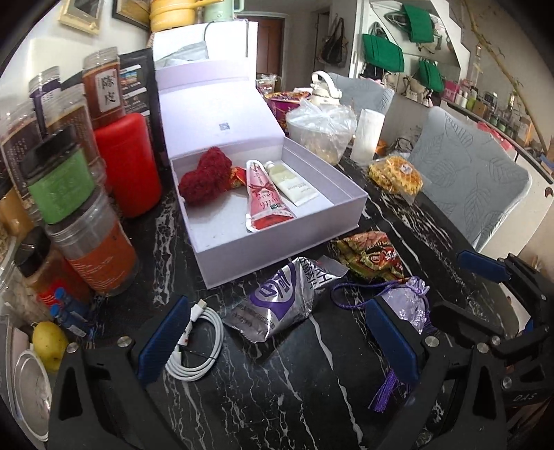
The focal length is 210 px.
[request] Need depth of the silver-purple pouch at (x=280, y=298) from the camera. (Unit: centimetres)
[reply] I'd say 17.6 cm.
[request] What's the depth to point (x=390, y=249) (centimetres)?
[reply] It's 20.8 cm away.
[request] I'd like to know the distance between the pale green tube at (x=293, y=182) and the red canister at (x=128, y=163). (Unit: centimetres)
[reply] Roughly 25.7 cm in a straight line.
[request] Estimate the real-world distance between the lilac tasselled sachet at (x=410, y=303) and the red fuzzy heart at (x=204, y=178). (Unit: centimetres)
[reply] roughly 28.2 cm
[request] What depth would a depth sensor at the camera report for the red snack packet at (x=372, y=256) (centimetres)?
[reply] It's about 20.5 cm away.
[request] Given the red fuzzy heart at (x=204, y=178) and the open lilac gift box at (x=239, y=249), return the one farther from the camera.
[reply] That's the red fuzzy heart.
[request] Need depth of the lilac tasselled sachet at (x=410, y=303) from the camera. (Unit: centimetres)
[reply] I'd estimate 16.8 cm.
[request] Is point (x=168, y=324) further away from the camera than the red canister at (x=128, y=163)?
[reply] No
